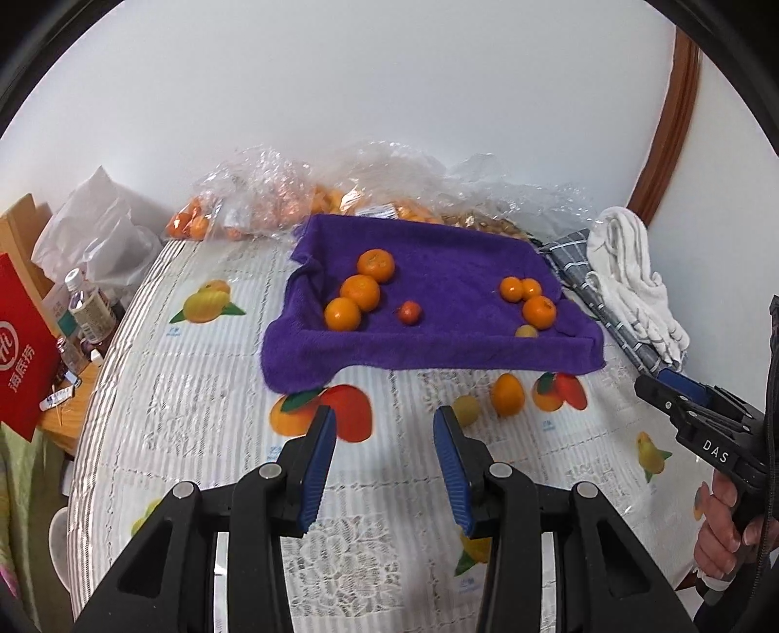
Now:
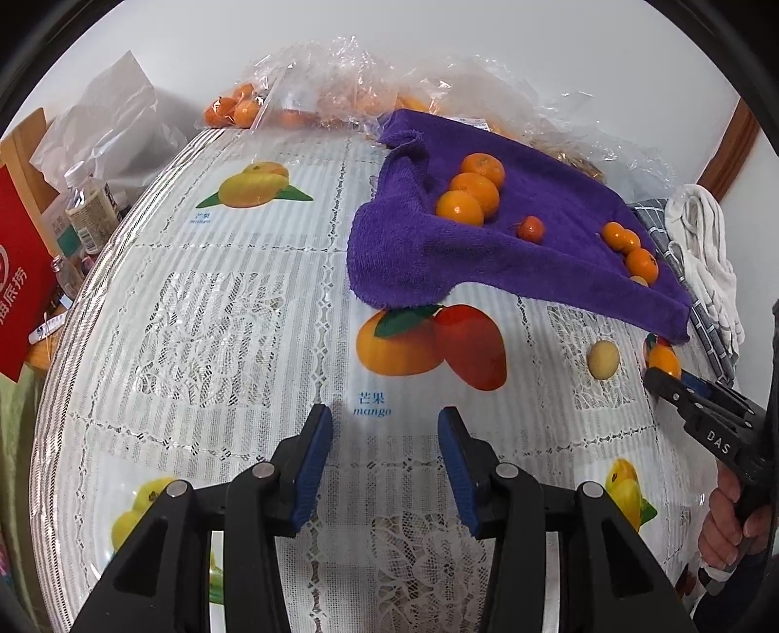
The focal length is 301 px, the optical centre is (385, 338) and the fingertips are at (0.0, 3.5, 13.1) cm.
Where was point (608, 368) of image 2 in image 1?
[471, 416]
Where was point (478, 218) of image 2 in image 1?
[355, 318]
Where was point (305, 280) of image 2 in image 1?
[240, 377]
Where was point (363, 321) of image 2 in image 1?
[274, 402]
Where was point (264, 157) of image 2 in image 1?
[213, 275]
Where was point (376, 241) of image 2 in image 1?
[274, 352]
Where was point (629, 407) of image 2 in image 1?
[504, 444]
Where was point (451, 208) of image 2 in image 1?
[332, 314]
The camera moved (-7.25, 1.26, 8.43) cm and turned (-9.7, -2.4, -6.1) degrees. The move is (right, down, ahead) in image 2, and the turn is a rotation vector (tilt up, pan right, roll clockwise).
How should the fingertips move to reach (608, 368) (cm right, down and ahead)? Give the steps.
In image 1: (471, 416)
Lens distortion: too large to triangulate
Estimated depth ≈ 15.1 cm
Right of the camera ≈ 14.1 cm
Down from the camera ≈ 1.9 cm
From the fingertips = (right, down, depth) - fingertips = (14.1, 1.9, 15.1) - (0.0, 3.5, 13.1) = (14.1, -1.6, 2.0) cm
Between the fingers? no
